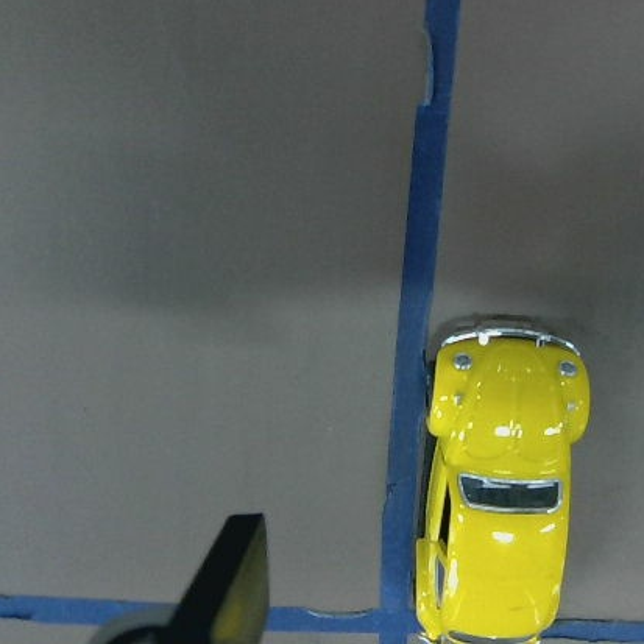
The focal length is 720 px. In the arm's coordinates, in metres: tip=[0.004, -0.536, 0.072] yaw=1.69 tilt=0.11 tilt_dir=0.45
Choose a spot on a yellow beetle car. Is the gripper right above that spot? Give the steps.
Yellow beetle car: at (507, 417)
Where the gripper would land: (465, 436)
Error right in the image ≈ 0.013 m
Error up in the image ≈ 0.005 m
Image right, in the arm's axes = (cos(yaw), sin(yaw)) = (cos(1.69), sin(1.69)) = (-0.119, 0.993)
Image up, in the arm's axes = (-sin(yaw), cos(yaw)) = (-0.993, -0.119)
Move = error right * image right + error up * image up = 0.013 * (-0.119, 0.993) + 0.005 * (-0.993, -0.119) = (-0.007, 0.012) m
Target = tip + move = (0.004, -0.536) + (-0.007, 0.012) = (-0.003, -0.524) m
Distance to move = sqrt((-0.007)^2 + 0.012^2) = 0.014 m
Lined up (within 0.02 m)? 0.014 < 0.02, so yes
